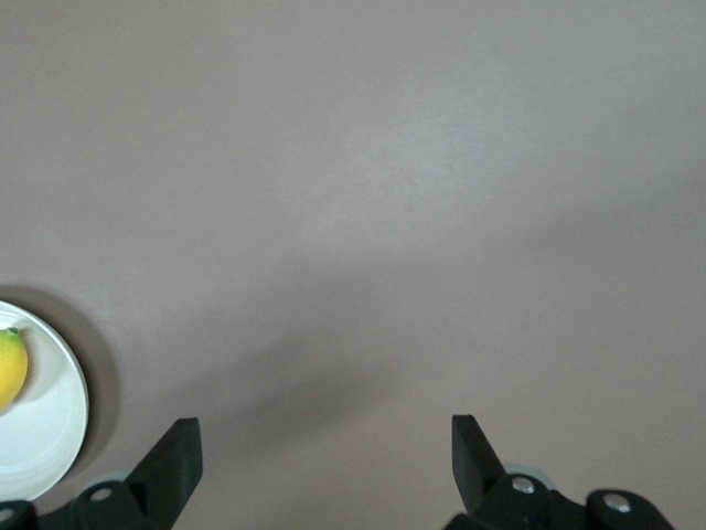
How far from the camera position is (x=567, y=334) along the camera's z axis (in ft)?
1.268

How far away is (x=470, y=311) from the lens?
0.387 meters

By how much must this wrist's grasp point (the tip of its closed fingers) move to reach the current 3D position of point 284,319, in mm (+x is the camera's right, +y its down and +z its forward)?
(-55, -11, 229)

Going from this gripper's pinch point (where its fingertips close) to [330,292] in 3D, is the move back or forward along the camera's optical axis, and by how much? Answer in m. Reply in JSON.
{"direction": "forward", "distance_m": 0.225}

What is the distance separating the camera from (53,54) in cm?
37.7

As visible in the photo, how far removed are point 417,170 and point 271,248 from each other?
5.82 inches

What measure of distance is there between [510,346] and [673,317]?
149 mm

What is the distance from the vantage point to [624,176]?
0.373 meters

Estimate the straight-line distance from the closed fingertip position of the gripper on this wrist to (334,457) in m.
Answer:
0.268

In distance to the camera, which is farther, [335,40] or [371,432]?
[371,432]

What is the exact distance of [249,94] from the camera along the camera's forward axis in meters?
0.375

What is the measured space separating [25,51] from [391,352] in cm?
42.3

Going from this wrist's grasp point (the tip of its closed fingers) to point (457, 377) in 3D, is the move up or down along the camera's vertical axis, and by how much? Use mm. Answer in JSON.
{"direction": "down", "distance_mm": 42}

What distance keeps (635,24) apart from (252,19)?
1.082 ft

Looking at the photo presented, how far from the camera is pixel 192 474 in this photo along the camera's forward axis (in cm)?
14.0

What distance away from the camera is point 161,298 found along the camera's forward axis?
394mm

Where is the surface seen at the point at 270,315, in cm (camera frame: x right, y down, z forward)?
(-7.8, 4.5, 39.3)

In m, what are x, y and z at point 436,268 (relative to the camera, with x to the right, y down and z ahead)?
(0.072, 0.002, 0.384)

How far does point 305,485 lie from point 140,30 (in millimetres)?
442

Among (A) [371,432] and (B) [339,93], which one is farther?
(A) [371,432]

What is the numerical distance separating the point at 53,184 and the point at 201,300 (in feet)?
0.563

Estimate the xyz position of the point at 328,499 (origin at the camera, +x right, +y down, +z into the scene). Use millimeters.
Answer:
(-26, 223, 407)

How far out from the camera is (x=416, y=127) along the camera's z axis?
1.226 feet

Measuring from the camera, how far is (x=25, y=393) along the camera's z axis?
1.293 ft
